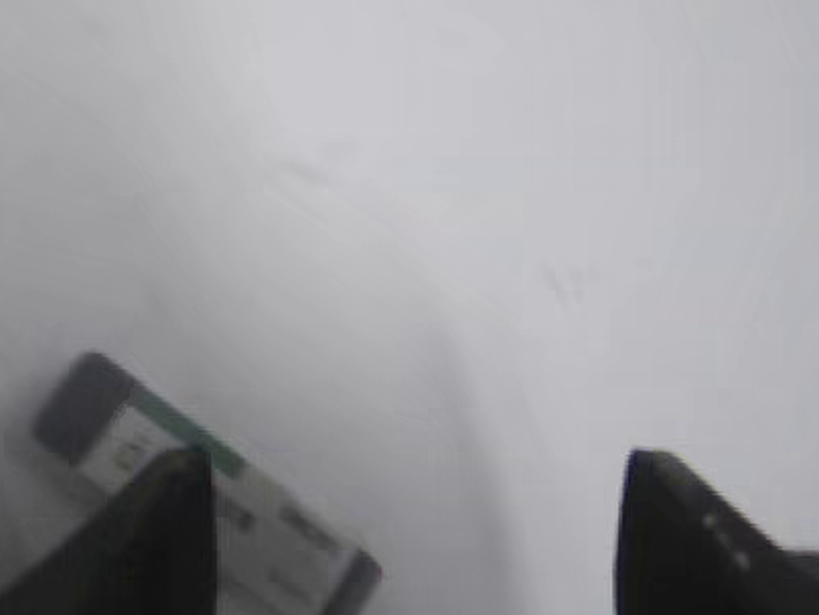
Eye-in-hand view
What's the approach distance from the fingertips to the eraser at <276, 526>? Measure in mm.
30 millimeters
